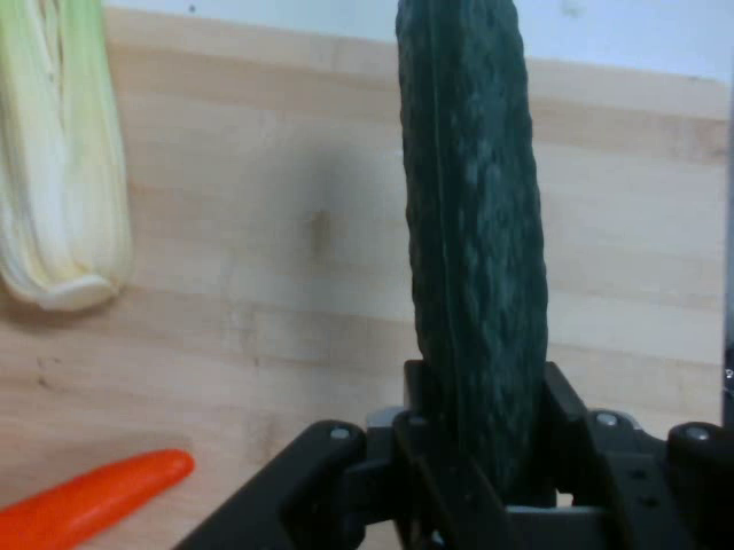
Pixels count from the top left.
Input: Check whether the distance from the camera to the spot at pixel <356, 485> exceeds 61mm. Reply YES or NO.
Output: YES
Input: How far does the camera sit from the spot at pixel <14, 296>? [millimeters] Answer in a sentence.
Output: Looking through the camera, the spot at pixel <14, 296> is about 287mm away.
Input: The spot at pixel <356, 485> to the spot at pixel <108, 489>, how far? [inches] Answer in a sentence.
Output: The 3D distance between the spot at pixel <356, 485> and the spot at pixel <108, 489> comes to 7in.
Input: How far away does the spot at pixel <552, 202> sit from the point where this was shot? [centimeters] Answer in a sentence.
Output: The camera sees the spot at pixel <552, 202> at a depth of 33cm.
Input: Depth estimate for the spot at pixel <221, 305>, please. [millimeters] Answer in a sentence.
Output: From the lens, the spot at pixel <221, 305> is about 317mm away.
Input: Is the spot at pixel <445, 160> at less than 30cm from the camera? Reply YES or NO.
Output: YES
